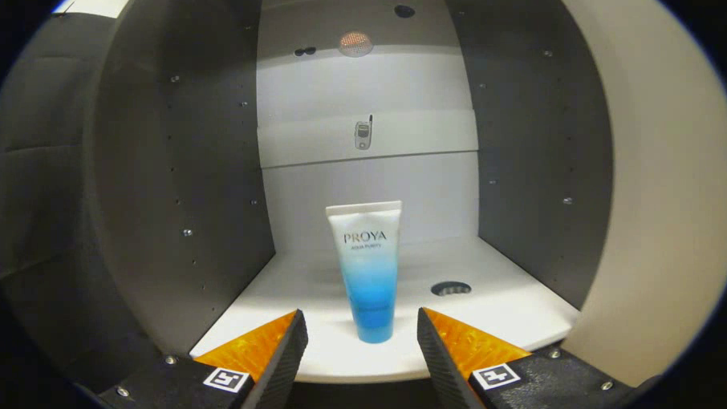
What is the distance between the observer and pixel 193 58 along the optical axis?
0.618ft

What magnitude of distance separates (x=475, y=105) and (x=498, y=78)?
0.282 feet

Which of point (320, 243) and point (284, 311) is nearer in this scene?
point (284, 311)

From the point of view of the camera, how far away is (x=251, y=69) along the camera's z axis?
338 mm

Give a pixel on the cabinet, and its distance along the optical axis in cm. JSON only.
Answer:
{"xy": [535, 143], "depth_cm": 23.0}

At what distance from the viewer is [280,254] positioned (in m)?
0.410

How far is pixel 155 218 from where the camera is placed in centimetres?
15.7

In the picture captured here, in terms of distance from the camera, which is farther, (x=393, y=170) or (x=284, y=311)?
(x=393, y=170)

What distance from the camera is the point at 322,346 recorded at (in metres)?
0.185

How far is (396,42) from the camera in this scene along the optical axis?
349 mm

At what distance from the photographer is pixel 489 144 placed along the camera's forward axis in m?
0.337

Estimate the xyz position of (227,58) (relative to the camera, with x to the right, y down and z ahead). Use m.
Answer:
(-0.179, -0.218, 0.260)

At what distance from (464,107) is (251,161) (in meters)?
0.333

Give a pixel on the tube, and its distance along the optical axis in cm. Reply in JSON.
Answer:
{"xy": [367, 270], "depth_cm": 17.6}

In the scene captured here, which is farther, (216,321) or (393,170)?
(393,170)

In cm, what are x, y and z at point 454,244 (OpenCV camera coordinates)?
(14.2, 7.2, 39.1)

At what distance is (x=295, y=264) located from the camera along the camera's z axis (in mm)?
372

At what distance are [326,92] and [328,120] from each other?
2.07 inches

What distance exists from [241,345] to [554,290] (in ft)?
0.933
